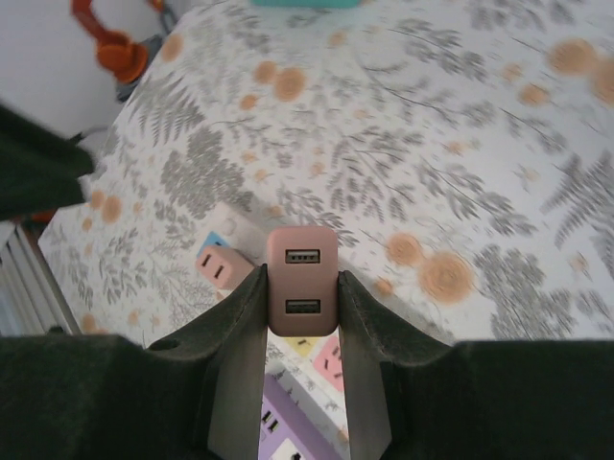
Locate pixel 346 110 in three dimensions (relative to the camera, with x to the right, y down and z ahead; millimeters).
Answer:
(38, -118, 377)

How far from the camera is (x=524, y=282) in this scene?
0.933ft

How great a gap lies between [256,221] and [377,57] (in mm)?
202

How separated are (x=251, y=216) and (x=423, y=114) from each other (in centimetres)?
20.1

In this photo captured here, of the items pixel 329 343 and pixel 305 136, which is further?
pixel 305 136

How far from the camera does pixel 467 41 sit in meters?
0.332

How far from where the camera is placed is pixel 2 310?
0.613 meters

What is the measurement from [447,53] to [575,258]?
0.671 feet

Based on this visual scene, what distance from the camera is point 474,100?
0.322 m

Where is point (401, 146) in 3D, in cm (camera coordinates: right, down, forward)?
(8.5, -7.6, 34.5)

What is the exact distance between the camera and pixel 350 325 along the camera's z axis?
88mm

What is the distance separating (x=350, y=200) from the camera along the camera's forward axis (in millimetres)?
360

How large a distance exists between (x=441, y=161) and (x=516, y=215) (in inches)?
2.95

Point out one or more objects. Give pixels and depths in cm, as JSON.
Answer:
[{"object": "plug", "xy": [301, 251], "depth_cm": 13.5}]

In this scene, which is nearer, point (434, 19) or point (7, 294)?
point (434, 19)

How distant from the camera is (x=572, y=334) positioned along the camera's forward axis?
266 mm

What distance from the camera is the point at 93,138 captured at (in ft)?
1.998

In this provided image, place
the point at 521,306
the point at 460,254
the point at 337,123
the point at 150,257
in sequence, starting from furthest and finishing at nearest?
the point at 150,257
the point at 337,123
the point at 460,254
the point at 521,306
